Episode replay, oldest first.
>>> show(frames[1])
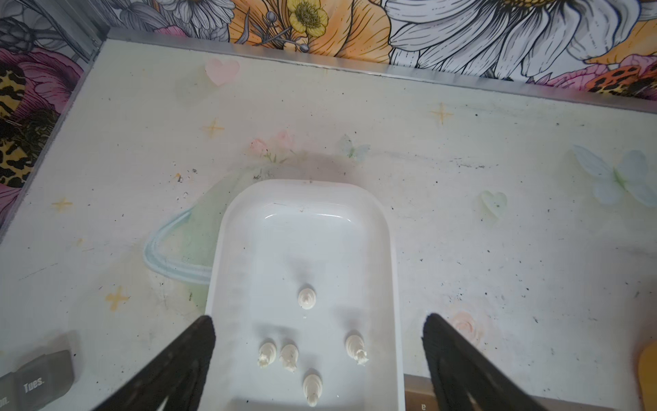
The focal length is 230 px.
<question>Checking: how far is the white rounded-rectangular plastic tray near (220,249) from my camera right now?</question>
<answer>207 millimeters</answer>
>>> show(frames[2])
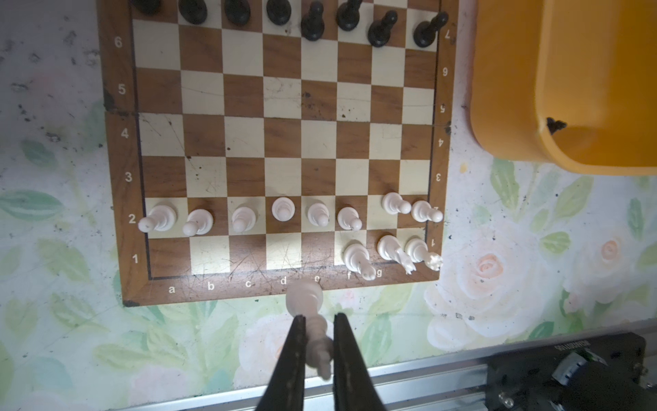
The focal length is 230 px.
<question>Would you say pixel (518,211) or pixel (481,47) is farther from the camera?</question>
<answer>pixel (518,211)</answer>
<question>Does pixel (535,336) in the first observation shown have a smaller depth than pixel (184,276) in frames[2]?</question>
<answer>no</answer>
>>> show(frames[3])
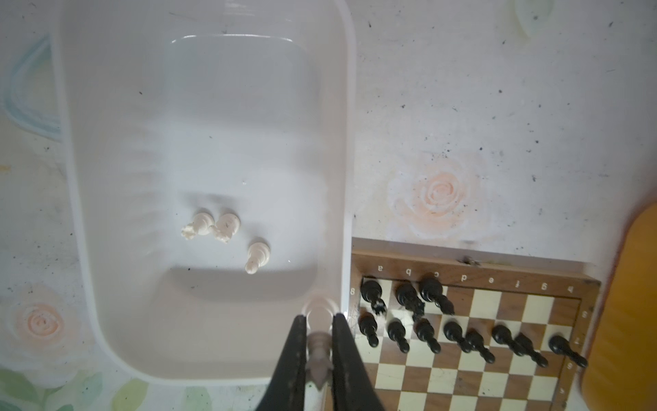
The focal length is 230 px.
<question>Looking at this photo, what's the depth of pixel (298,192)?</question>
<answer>201 millimeters</answer>
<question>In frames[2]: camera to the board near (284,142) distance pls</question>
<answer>162 millimeters</answer>
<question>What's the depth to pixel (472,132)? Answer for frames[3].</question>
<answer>203 millimeters</answer>
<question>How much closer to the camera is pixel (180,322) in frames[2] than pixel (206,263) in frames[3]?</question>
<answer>28 millimeters</answer>
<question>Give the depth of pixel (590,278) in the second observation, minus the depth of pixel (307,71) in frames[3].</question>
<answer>62 millimeters</answer>
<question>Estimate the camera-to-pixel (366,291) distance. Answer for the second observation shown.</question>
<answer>204 millimeters</answer>
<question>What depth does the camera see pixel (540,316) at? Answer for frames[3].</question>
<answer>214 millimeters</answer>
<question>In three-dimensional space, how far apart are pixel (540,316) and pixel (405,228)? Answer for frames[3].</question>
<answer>147 millimeters</answer>
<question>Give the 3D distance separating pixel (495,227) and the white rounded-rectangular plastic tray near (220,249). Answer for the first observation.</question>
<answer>324 millimeters</answer>
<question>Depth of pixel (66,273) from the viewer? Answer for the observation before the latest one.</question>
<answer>163 millimeters</answer>
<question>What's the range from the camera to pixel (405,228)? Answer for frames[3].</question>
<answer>213 millimeters</answer>
